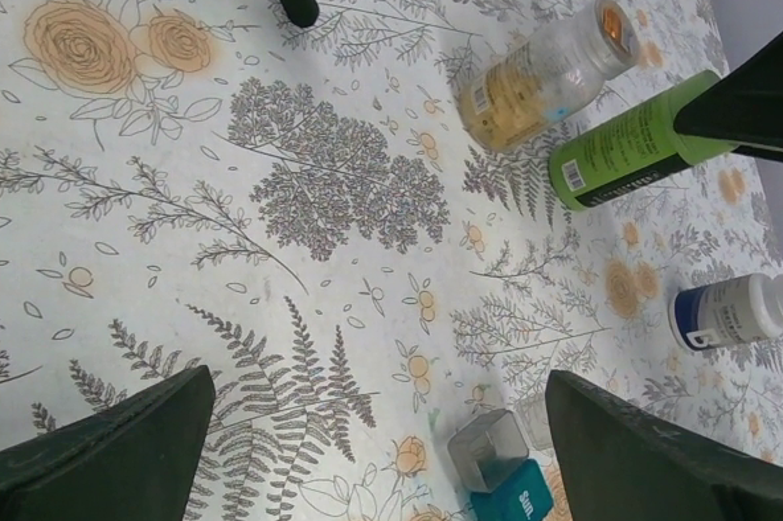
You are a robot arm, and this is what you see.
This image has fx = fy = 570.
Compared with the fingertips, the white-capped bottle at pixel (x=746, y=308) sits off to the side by 26.5 cm to the right.
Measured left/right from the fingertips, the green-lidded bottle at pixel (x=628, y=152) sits 15.1 cm to the right.
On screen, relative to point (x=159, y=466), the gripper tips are higher.
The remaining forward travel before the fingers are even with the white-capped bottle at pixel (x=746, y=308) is 18.4 cm.
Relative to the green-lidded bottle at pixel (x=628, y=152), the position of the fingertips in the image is lower.
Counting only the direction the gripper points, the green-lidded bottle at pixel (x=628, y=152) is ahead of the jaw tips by 21.5 cm.
